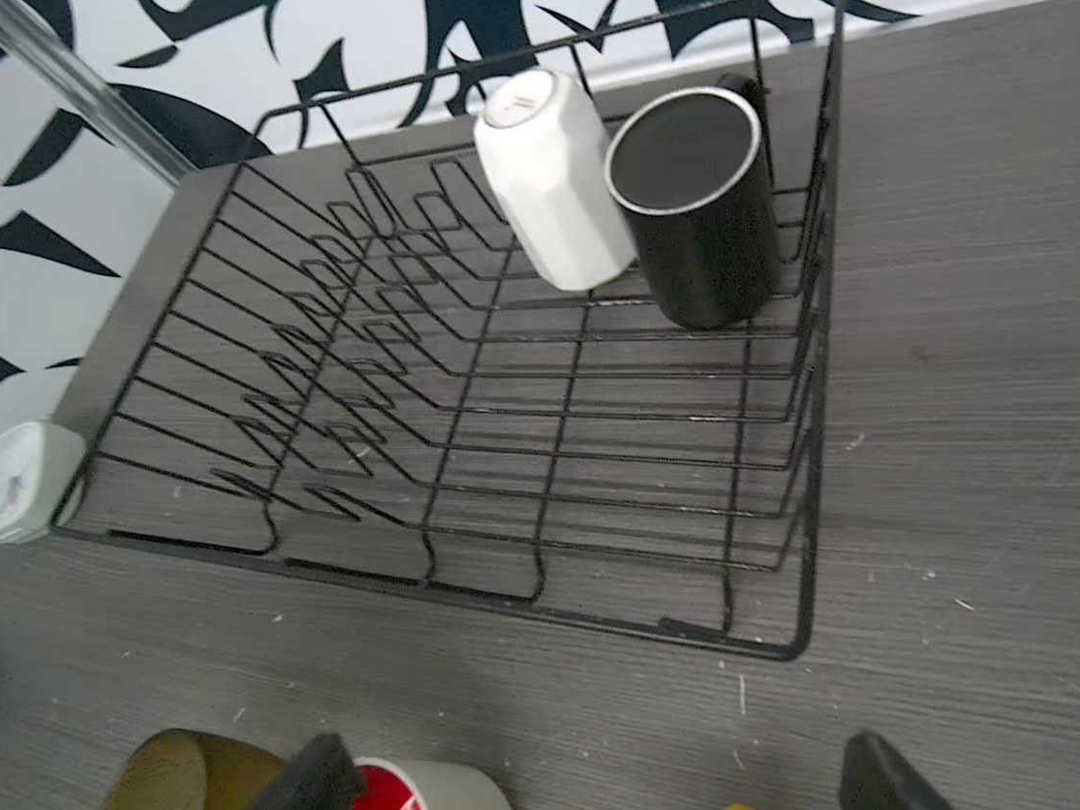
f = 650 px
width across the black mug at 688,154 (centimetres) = 7.6
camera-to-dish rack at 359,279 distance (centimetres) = 58.1
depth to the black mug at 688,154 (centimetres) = 32.6
